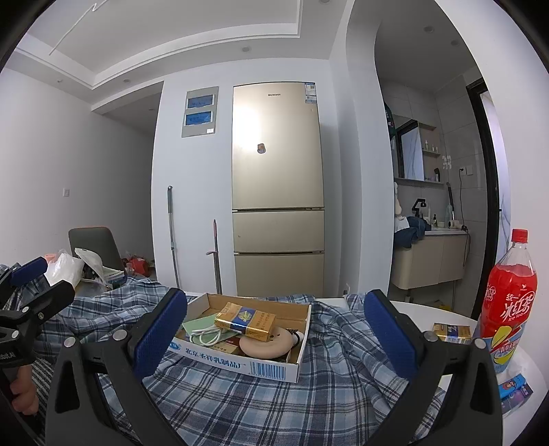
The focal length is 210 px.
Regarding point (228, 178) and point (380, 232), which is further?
point (228, 178)

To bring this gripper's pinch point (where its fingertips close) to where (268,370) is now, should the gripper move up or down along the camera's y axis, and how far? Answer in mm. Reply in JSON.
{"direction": "down", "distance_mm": 154}

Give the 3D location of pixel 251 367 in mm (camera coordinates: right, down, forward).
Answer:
(-31, 191, 245)

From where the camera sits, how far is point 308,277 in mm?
1212

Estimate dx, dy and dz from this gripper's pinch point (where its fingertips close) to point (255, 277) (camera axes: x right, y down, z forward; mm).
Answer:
(-109, 252, 1101)

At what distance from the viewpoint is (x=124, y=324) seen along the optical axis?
0.314 m

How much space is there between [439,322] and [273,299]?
42.0 cm

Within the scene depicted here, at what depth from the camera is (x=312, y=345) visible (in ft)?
1.058

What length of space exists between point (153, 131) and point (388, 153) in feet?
12.305

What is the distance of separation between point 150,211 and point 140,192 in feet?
1.413

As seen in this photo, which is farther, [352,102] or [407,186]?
[407,186]

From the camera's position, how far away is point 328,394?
20.4cm

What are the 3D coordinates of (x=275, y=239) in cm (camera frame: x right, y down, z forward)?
(1.1, 6.1, 120.5)

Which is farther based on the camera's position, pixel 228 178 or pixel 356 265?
pixel 228 178

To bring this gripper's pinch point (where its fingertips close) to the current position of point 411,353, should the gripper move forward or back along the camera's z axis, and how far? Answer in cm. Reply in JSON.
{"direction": "back", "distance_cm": 7.1}

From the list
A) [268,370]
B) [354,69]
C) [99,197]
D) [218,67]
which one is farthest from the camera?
[99,197]

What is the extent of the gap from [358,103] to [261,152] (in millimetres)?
769

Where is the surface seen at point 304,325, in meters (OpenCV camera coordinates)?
(0.063, 0.194, 0.392)

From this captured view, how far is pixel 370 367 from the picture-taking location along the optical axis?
0.213 metres

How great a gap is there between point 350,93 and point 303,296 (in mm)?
1408

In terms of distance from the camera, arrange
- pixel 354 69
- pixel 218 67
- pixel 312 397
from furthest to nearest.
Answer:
pixel 218 67, pixel 354 69, pixel 312 397

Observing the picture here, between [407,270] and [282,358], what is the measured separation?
135.3cm

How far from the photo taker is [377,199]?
48.29 inches

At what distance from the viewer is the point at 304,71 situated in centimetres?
158.9

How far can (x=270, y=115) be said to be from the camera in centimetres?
113.6

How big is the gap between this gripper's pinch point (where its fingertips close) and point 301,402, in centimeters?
19.6

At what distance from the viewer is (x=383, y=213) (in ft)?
4.040
